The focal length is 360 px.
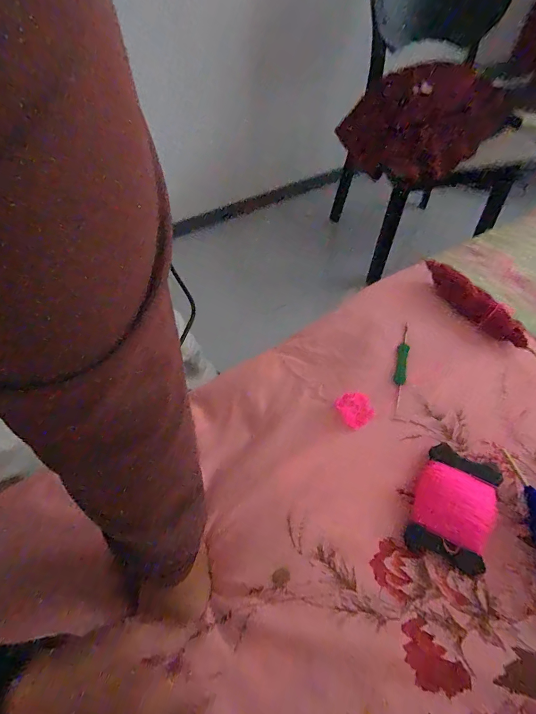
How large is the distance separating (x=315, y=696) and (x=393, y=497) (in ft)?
0.673

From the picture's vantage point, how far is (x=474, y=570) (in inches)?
15.05

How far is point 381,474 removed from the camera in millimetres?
450

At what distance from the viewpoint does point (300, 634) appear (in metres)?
0.359

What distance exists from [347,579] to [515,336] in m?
0.409

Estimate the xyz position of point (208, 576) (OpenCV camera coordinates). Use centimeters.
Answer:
(-6.5, 24.0, 39.5)

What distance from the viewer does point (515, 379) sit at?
50.1 centimetres

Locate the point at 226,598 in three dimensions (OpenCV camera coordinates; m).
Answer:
(-0.044, 0.255, 0.382)

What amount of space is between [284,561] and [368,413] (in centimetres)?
20.5

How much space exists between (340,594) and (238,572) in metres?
0.111

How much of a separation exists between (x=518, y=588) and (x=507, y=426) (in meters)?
0.184

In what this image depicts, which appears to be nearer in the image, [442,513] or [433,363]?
[442,513]

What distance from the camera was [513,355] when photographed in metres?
0.516

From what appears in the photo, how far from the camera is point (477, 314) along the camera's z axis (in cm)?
54.8

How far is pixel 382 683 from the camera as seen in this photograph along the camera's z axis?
332 mm

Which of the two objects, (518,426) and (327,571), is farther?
(518,426)

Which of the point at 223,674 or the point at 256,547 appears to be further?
the point at 256,547

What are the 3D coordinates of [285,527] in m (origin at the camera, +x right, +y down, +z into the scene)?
(0.021, 0.199, 0.422)

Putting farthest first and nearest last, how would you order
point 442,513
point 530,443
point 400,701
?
point 530,443 > point 442,513 > point 400,701

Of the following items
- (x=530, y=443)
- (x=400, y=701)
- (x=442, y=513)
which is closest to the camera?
(x=400, y=701)

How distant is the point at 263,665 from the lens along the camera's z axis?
1.126 feet

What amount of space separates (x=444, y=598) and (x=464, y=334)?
0.343m

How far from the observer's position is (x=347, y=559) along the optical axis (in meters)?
0.399
